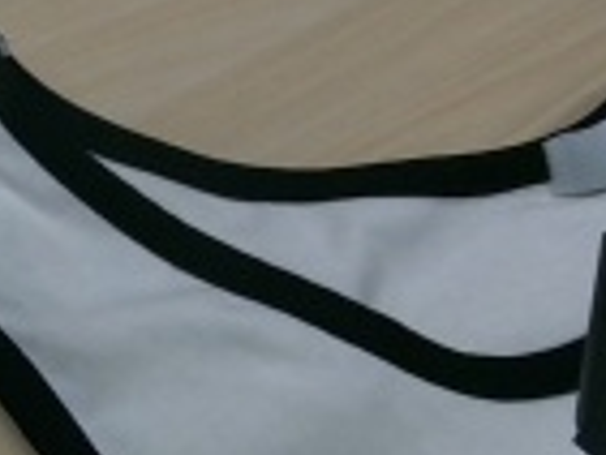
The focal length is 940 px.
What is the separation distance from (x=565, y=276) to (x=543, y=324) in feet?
0.035

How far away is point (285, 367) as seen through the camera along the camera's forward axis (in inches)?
6.07

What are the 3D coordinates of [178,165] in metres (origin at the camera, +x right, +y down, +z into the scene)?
(-0.024, -0.012, 0.174)

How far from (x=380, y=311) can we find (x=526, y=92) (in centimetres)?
6.0

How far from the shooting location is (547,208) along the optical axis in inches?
6.94

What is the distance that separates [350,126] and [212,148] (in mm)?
27

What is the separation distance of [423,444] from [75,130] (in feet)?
0.281

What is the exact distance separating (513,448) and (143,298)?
2.53 inches

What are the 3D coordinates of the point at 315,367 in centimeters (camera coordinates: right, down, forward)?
(0.2, 2.3, 15.5)

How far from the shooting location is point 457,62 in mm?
196

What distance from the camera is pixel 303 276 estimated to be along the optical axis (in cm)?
16.3

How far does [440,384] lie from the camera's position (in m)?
0.154

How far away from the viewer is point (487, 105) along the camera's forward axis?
0.622 ft

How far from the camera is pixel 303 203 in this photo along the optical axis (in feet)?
0.565

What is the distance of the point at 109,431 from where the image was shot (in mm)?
145

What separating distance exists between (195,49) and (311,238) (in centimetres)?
5.1

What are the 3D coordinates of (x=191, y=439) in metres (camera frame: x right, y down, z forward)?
(-0.018, 0.033, 0.146)

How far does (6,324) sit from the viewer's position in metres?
0.154
